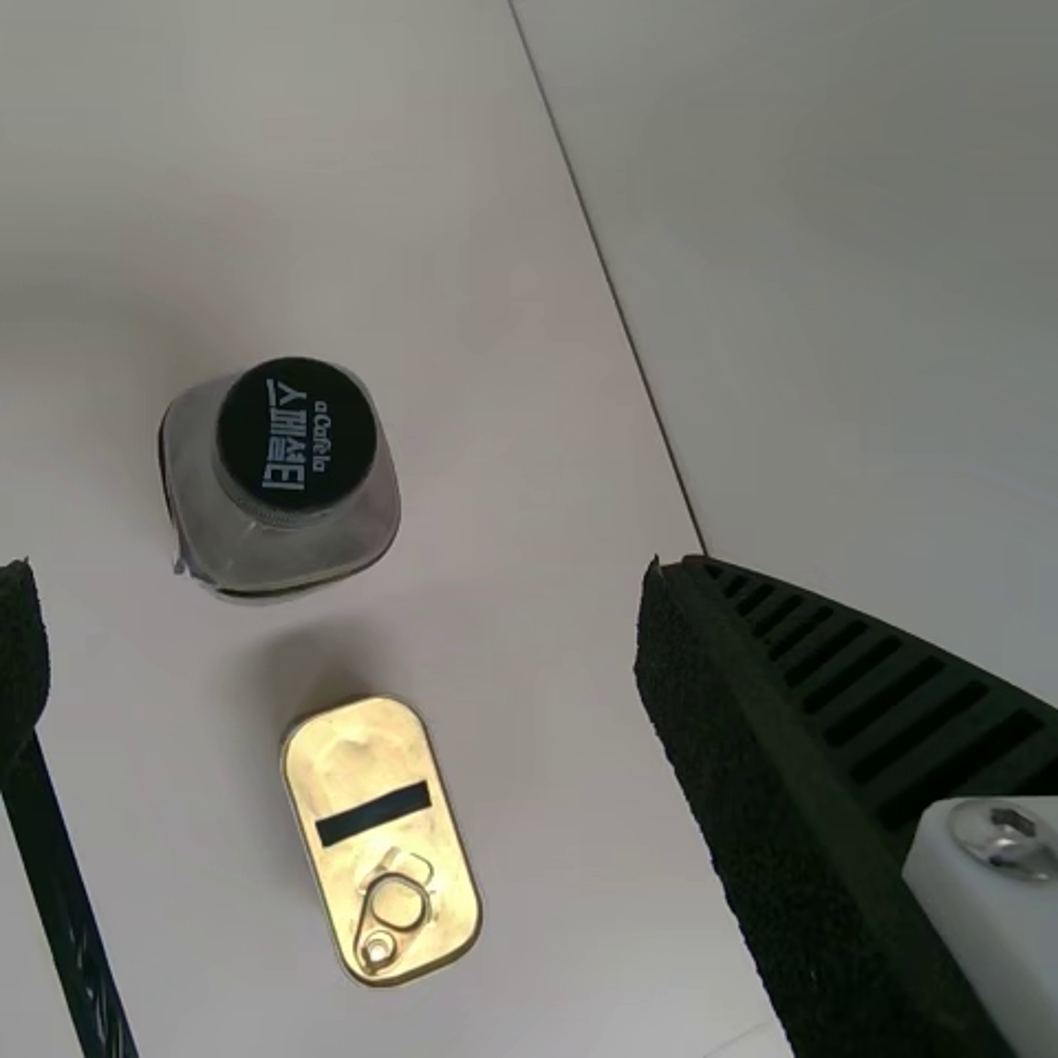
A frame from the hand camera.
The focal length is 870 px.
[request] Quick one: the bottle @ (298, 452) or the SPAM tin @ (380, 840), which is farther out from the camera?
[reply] The SPAM tin is farther.
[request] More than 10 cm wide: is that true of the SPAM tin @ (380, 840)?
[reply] No.
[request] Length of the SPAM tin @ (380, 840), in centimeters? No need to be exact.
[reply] Looks like 10 cm.
